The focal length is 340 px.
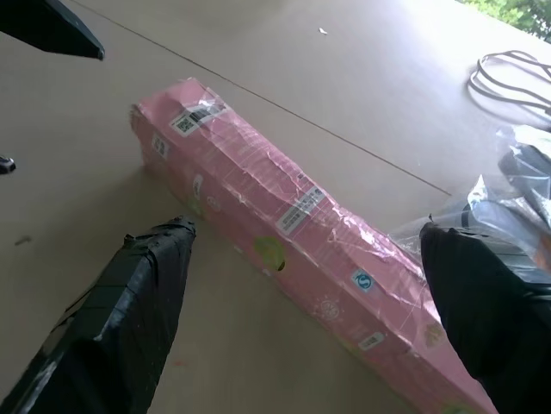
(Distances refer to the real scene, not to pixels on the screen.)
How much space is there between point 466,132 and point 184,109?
0.29 m

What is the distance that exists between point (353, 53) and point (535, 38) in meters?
0.32

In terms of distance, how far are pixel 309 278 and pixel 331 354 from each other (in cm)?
5.9

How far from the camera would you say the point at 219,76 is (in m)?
0.33

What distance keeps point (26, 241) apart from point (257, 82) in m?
0.23

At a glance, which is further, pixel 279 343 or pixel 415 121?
pixel 415 121

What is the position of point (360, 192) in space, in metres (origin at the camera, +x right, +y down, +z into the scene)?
(0.073, -0.012, 0.280)

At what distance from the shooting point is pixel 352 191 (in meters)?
0.28

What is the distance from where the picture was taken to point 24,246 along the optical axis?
0.673 ft

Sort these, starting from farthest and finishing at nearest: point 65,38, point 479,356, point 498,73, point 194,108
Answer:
point 498,73 > point 194,108 > point 65,38 > point 479,356

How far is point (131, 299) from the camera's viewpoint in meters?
0.06

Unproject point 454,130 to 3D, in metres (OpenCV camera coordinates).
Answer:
(0.187, -0.078, 0.344)

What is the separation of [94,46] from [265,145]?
102mm

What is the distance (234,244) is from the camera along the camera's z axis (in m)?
0.22

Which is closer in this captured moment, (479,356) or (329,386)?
(479,356)

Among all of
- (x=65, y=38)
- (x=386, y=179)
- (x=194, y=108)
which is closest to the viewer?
(x=65, y=38)

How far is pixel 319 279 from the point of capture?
17.5 centimetres

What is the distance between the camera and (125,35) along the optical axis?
33.1 cm

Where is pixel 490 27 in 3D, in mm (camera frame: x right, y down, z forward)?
(322, -264, 493)

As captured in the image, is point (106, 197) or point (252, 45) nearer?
point (106, 197)

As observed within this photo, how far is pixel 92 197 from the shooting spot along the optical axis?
23.2 centimetres

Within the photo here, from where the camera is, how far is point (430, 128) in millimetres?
340

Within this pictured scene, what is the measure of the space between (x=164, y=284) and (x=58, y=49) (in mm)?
150
